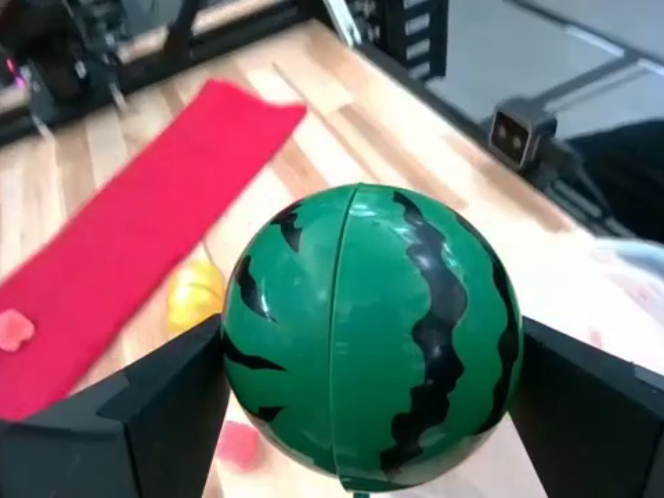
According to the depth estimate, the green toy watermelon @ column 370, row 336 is 7.2 cm from the camera.
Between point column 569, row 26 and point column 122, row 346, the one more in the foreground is point column 122, row 346.
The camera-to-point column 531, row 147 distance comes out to 37.1 cm.
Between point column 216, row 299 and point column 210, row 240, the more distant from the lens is point column 210, row 240.
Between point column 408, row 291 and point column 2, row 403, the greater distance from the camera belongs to point column 2, row 403.
